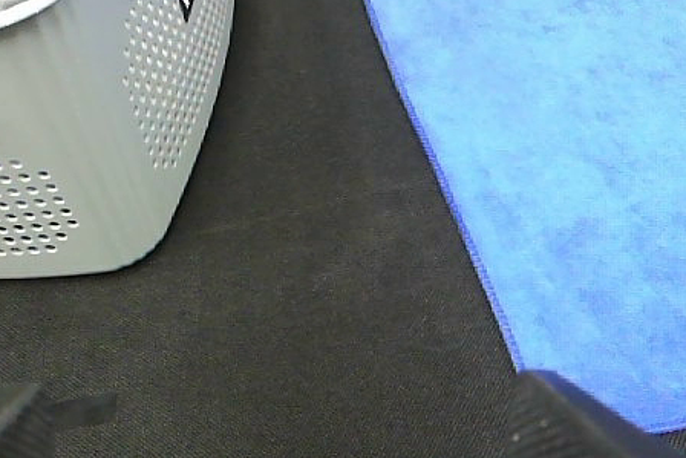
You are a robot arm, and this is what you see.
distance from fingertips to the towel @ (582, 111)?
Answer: 17.0 inches
